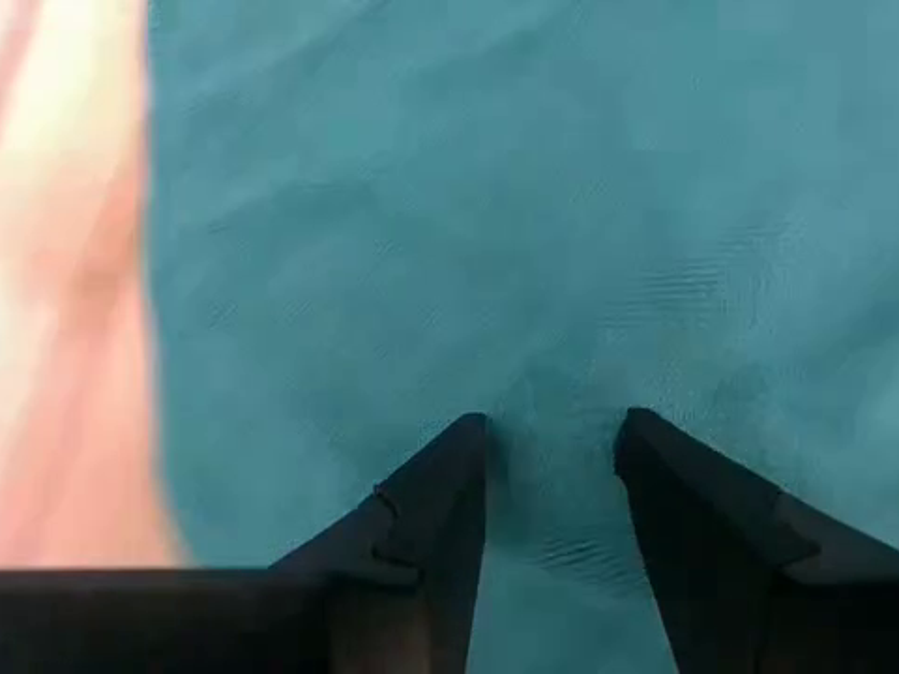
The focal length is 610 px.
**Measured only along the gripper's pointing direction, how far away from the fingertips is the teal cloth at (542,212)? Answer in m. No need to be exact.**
0.02

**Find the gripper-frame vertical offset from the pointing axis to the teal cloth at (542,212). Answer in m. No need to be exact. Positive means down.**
-0.04

